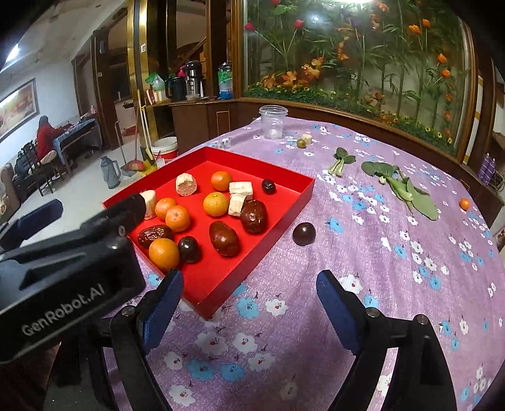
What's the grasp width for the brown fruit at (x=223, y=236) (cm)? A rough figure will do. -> 3
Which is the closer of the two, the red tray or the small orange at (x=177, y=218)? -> red tray
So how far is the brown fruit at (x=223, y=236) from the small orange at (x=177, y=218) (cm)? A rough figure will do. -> 7
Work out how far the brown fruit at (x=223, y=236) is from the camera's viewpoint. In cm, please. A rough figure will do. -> 20
